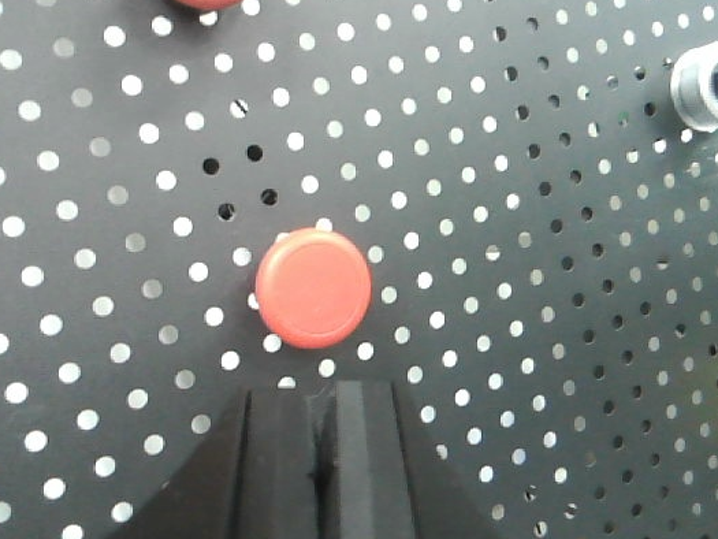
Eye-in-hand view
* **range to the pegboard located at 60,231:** 0.210 m.
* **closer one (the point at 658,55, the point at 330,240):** The point at 330,240.
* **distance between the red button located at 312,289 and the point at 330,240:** 0.017 m.
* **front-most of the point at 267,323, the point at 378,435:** The point at 378,435.
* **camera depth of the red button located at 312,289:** 0.220 m.
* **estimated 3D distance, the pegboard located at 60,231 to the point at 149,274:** 0.031 m.
